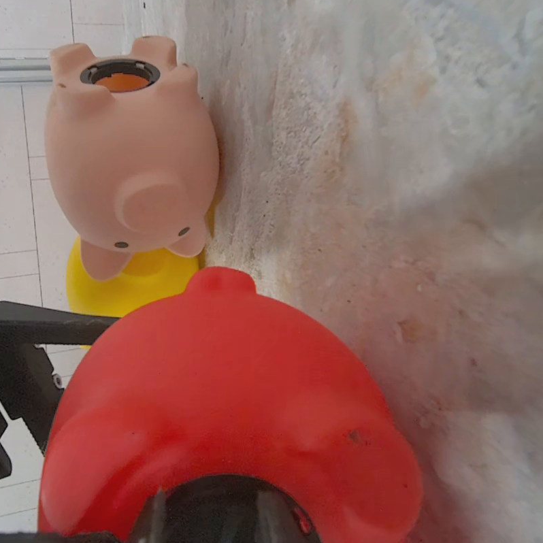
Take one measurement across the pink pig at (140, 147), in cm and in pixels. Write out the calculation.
True span ≈ 9.4 cm
Opposite edges: (48, 173), (213, 128)
Apparent span = √((213 - 48)² + (173 - 128)²) = 171 px
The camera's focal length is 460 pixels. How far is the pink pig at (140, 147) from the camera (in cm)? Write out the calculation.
Distance = focal length × true span / apparent span = 460 × 9.4 / 171 = 25.3 cm
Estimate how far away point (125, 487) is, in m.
0.094
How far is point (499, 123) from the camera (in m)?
0.094
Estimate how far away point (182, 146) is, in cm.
24.1
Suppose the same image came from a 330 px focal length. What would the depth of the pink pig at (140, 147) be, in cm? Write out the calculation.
Distance = focal length × true span / apparent span = 330 × 9.4 / 171 = 18.1 cm
